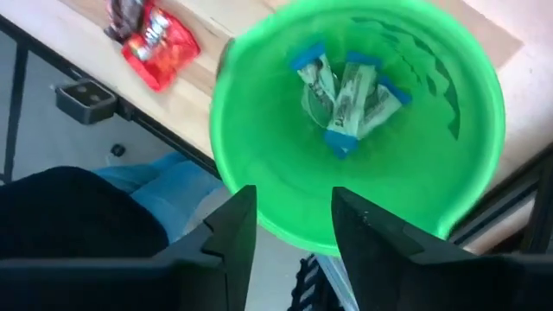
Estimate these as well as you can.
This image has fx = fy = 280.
<question>Give the sideways, vertical and forward/back distances from the fingertips to the red-wrapped candy at pixel (x=158, y=51).</question>
<answer>Relative to the gripper's fingertips, the red-wrapped candy at pixel (x=158, y=51) is positioned 13.7 cm to the left, 5.3 cm up and 22.5 cm forward.</answer>
